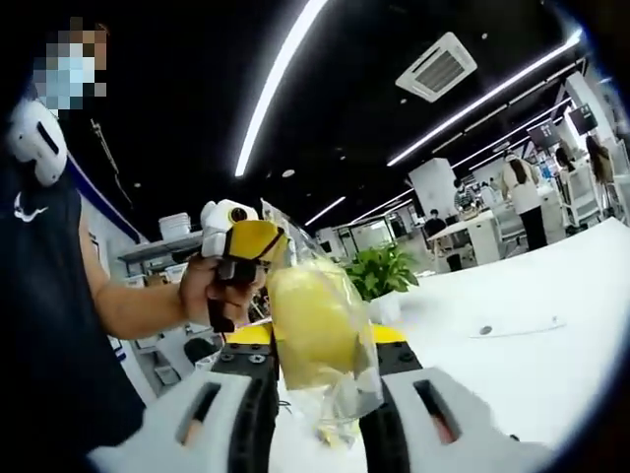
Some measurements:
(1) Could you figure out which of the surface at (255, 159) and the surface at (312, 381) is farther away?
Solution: The surface at (255, 159), I'd say.
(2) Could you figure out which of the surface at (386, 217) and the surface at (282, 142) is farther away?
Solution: The surface at (386, 217), I'd say.
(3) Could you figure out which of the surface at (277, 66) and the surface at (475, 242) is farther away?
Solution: The surface at (475, 242), I'd say.
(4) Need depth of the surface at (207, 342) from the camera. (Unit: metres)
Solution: I'd estimate 1.25 metres.
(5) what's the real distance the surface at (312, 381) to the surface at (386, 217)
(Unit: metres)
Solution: That's roughly 5.44 metres.
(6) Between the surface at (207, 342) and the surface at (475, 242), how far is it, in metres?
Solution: Roughly 3.42 metres in a straight line.
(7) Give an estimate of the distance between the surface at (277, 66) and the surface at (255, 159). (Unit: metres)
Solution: Roughly 1.79 metres in a straight line.
